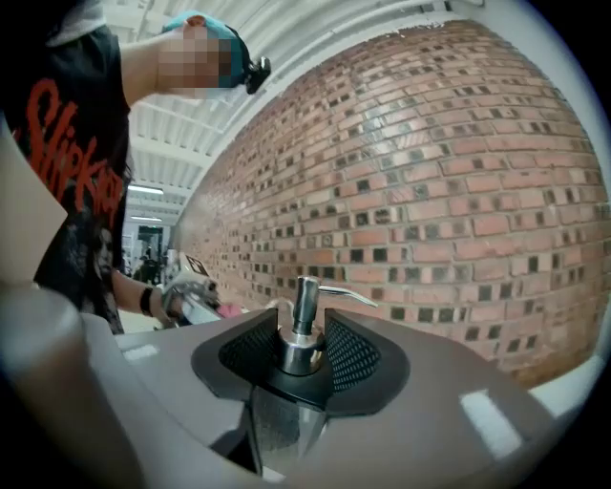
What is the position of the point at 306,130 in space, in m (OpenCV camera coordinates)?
(0.018, -0.570, 0.656)

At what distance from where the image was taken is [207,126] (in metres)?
1.201

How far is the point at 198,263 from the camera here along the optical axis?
0.276m

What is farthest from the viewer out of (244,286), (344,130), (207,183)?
(207,183)

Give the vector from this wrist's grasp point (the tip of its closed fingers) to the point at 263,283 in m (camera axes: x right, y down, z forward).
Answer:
(-0.213, 0.194, 0.665)

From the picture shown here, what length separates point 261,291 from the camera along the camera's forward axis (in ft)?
2.568

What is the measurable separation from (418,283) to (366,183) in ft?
1.178

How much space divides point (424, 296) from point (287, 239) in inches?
22.44

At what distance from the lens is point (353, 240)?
48.0 centimetres

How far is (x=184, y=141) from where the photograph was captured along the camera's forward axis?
1.661m

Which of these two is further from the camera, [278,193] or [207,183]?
[207,183]

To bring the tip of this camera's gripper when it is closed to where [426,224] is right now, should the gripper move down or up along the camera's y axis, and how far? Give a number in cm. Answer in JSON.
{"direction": "up", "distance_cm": 9.3}

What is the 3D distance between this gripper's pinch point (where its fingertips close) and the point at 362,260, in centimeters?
40.5

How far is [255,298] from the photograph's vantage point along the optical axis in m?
0.816

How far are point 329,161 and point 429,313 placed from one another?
0.646 metres

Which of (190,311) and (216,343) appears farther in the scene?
(190,311)

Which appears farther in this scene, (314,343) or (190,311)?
(190,311)

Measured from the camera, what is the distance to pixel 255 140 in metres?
0.992

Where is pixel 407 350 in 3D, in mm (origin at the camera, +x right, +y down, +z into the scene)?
(47, 51, 48)

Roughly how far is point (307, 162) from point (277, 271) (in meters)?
0.548

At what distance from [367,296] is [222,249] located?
3.826ft

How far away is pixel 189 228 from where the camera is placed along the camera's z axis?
7.686ft

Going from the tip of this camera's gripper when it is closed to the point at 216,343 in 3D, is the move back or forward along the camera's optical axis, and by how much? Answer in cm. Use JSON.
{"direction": "back", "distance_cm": 5.3}

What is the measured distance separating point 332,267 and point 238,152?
1.344 m

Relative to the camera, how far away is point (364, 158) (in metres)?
0.468

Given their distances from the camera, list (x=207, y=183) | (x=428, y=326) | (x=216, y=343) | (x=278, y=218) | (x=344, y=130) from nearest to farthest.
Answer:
(x=216, y=343) < (x=428, y=326) < (x=344, y=130) < (x=278, y=218) < (x=207, y=183)

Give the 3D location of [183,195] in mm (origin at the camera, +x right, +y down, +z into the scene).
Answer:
(-3116, -1135, 3055)
